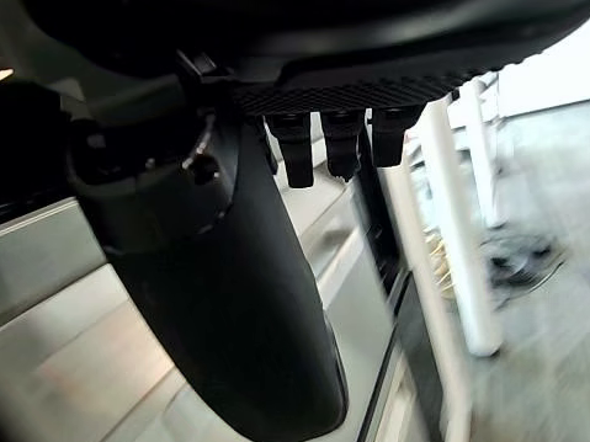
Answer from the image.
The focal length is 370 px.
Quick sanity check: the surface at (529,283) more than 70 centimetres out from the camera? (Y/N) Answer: Y
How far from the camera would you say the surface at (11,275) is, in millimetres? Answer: Roughly 137 millimetres from the viewpoint.
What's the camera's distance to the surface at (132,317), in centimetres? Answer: I'd say 17.5 centimetres.
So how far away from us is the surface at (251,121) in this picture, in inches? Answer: Roughly 2.9 inches from the viewpoint.
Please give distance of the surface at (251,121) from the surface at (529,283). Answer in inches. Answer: It comes to 50.4 inches.
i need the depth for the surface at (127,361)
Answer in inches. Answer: Looks like 6.7 inches.
